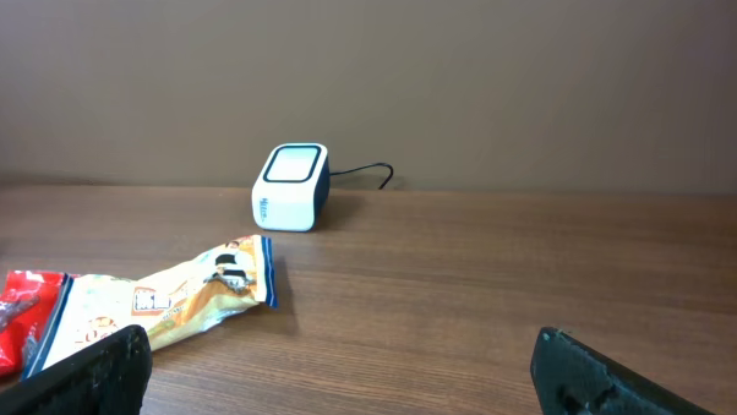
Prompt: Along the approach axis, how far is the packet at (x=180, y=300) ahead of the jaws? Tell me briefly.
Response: About 0.215 m along the axis.

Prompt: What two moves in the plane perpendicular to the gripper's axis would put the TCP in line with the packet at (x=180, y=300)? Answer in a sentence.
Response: Go 0.147 m to the left and 0.160 m down.

